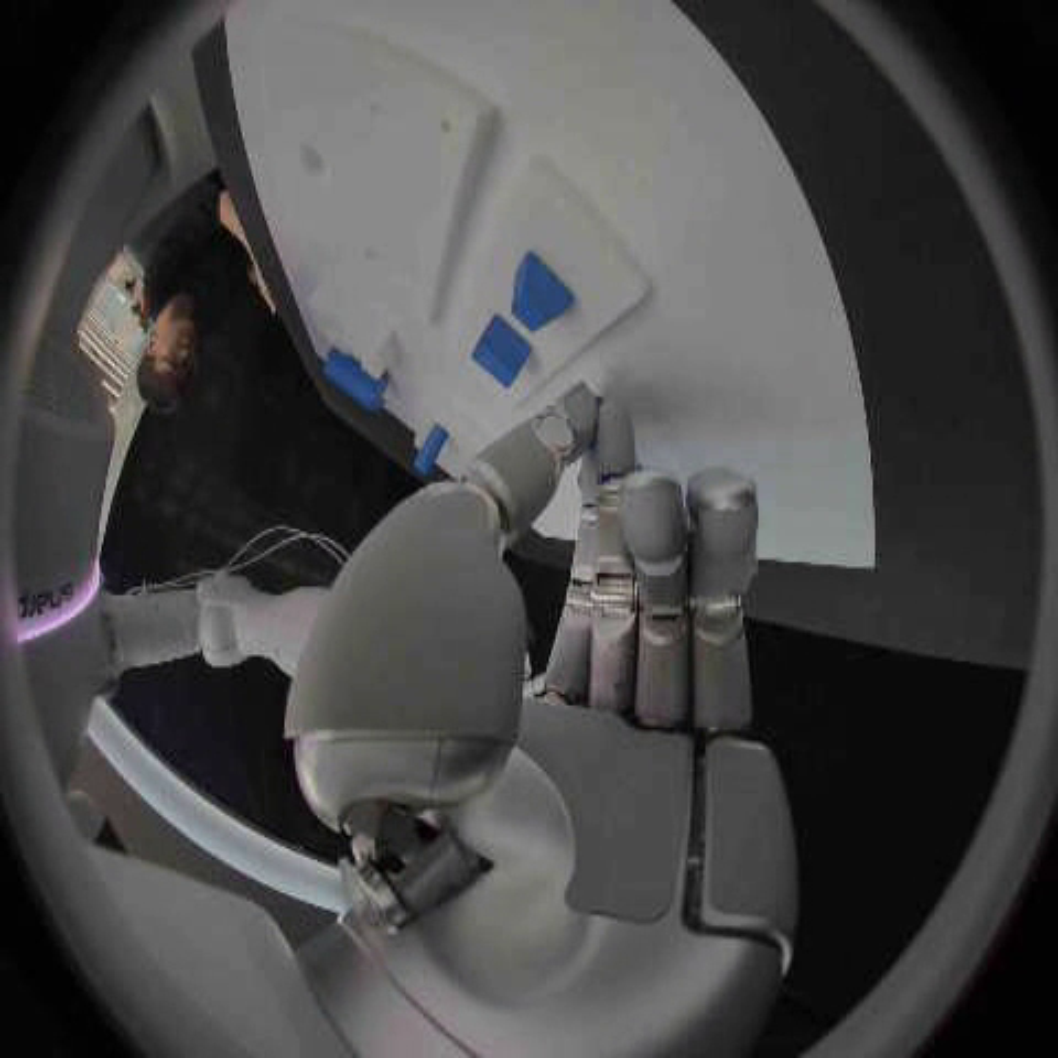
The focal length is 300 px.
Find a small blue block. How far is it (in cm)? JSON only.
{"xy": [541, 296], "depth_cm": 8.8}
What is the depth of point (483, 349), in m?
0.115
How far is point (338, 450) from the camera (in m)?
1.506
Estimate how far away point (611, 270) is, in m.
0.080
